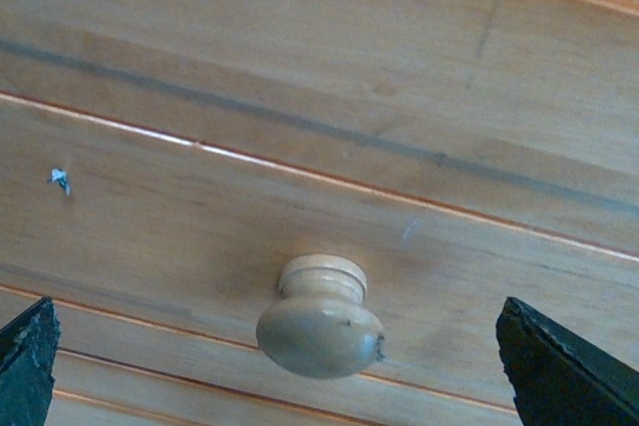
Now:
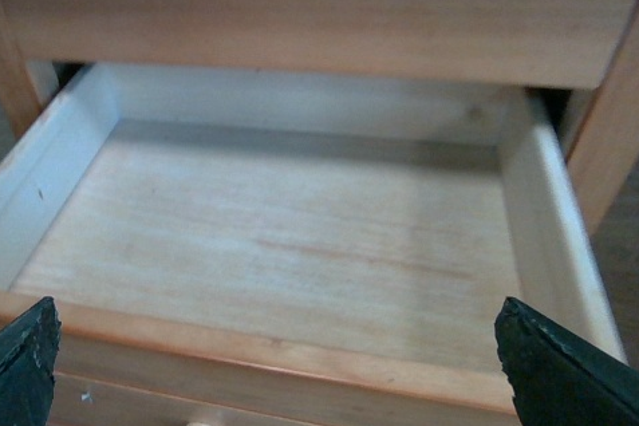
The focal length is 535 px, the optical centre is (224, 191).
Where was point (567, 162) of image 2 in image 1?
out of view
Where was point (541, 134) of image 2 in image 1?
out of view
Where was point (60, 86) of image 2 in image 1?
out of view
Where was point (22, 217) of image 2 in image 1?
out of view
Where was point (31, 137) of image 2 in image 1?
out of view
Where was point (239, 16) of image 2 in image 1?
out of view
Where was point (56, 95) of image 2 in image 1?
out of view
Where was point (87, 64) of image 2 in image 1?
out of view
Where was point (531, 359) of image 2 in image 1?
on the gripper
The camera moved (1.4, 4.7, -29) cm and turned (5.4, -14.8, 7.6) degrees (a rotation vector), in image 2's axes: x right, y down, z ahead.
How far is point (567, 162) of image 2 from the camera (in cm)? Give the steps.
Same point in image 1: out of view, so can't triangulate
Estimated depth ≈ 34.2 cm
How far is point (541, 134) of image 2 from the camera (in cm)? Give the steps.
Same point in image 1: out of view, so can't triangulate
Estimated depth ≈ 33.7 cm
